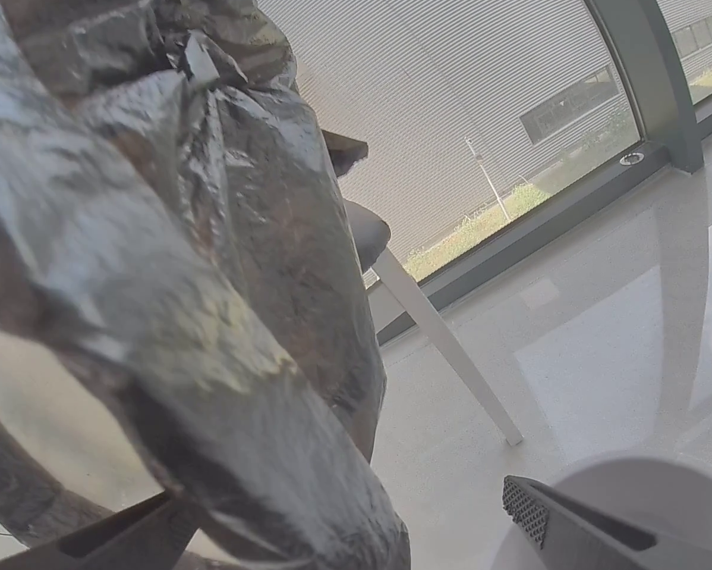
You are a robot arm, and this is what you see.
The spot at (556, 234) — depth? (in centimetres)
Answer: 71.4 cm
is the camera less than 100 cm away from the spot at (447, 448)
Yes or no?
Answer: yes
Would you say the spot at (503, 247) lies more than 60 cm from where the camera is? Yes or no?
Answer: yes
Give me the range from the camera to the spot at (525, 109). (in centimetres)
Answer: 65.5 cm
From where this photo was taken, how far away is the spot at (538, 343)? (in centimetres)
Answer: 55.2 cm
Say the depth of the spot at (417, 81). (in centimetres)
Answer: 64.5 cm
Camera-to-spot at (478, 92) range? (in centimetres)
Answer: 64.8 cm
